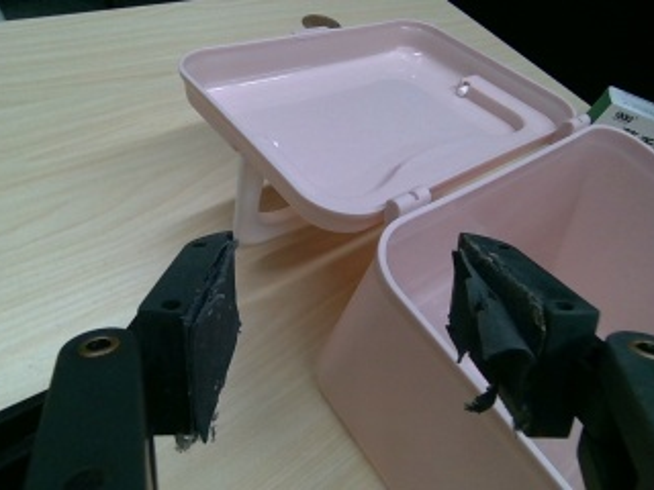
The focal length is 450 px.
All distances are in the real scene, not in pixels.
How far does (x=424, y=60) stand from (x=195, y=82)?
7.73 inches

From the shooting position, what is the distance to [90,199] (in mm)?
300

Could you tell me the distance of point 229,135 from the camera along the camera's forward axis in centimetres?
22.8

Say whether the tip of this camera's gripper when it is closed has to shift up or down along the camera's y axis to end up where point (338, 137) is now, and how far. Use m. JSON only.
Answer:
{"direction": "up", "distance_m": 0.071}

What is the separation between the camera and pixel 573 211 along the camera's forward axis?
31.1 centimetres

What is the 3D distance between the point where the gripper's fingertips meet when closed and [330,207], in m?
0.081

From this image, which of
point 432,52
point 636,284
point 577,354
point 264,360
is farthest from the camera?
point 432,52

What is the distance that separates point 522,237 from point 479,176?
9.1cm

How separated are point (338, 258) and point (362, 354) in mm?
128

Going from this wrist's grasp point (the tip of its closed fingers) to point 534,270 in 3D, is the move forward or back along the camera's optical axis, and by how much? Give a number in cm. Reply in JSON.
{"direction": "back", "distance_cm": 2.6}

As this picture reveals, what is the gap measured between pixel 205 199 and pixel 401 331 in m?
0.207

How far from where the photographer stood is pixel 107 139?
0.335 m

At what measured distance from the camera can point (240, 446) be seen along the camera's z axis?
9.19 inches

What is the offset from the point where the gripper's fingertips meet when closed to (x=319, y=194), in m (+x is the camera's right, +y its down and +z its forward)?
(-0.008, -0.030, 0.083)

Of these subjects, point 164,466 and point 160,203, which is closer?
point 164,466

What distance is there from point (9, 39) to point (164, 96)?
0.146 metres

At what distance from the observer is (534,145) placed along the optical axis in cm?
27.3

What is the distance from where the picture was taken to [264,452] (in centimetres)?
23.5

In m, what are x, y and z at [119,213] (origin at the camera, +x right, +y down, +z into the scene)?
(-0.143, -0.022, 0.299)

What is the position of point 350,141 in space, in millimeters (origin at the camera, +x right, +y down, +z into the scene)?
(14, -61, 263)

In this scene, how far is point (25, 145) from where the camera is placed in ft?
1.025

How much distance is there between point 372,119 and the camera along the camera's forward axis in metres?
0.286

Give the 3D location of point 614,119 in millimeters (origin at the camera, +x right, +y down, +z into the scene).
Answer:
(245, -108, 387)

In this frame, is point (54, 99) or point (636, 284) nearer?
point (636, 284)

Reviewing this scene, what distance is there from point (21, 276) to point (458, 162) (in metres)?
0.263

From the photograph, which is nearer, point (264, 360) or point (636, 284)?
point (264, 360)

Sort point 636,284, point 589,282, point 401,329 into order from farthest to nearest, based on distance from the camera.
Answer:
point 589,282
point 636,284
point 401,329
